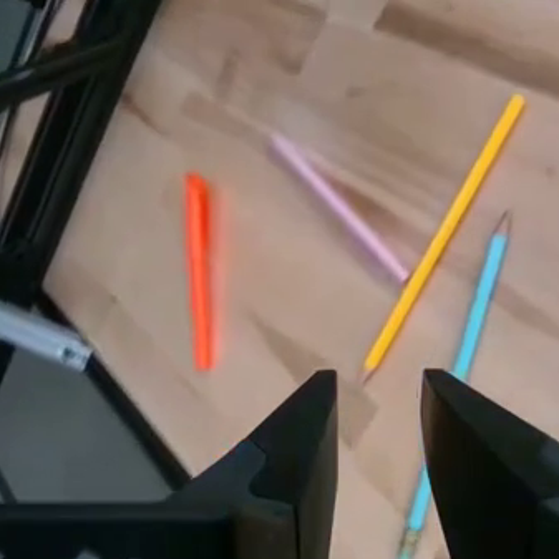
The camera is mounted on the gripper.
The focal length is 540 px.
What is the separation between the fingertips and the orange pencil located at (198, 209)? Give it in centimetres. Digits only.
30.3
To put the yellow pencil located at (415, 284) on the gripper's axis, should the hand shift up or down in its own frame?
down
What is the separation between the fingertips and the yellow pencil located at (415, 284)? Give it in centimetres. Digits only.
18.7
